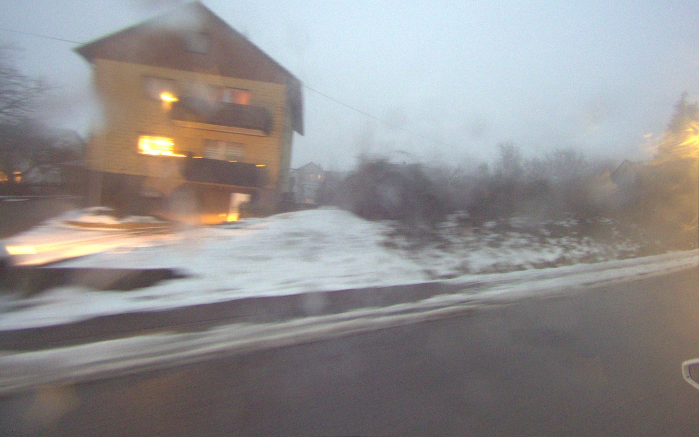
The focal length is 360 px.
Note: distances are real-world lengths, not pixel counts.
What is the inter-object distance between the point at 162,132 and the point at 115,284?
1530cm

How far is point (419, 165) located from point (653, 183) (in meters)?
20.8

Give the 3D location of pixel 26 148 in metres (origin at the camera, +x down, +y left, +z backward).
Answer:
(-3.99, 18.69, -20.55)

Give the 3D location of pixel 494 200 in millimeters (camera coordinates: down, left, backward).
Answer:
(-696, -5127, -12887)

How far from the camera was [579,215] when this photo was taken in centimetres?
1523

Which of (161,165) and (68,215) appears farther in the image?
(161,165)

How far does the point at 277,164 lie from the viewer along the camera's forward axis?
63.9 feet

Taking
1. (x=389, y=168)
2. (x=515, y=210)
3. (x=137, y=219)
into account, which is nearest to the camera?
(x=389, y=168)

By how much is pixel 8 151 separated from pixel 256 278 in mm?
20946

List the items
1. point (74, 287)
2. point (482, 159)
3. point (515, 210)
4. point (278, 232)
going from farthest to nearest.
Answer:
point (515, 210) > point (482, 159) > point (278, 232) > point (74, 287)

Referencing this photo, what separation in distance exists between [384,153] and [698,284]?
343 inches

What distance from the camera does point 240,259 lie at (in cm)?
706

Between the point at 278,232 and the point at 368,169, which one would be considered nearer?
the point at 278,232

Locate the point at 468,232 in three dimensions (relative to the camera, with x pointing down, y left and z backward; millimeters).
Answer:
(323, -3551, -10984)

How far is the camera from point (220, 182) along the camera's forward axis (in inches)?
745

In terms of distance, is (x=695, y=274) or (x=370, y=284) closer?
(x=370, y=284)

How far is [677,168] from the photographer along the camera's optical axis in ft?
89.7

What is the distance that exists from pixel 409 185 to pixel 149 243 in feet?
22.5

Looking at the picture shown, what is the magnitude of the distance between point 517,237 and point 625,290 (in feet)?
13.9

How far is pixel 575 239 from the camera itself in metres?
14.1

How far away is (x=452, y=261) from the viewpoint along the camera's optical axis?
30.8ft

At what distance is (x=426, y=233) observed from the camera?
9.89 m

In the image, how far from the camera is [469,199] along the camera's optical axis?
466 inches
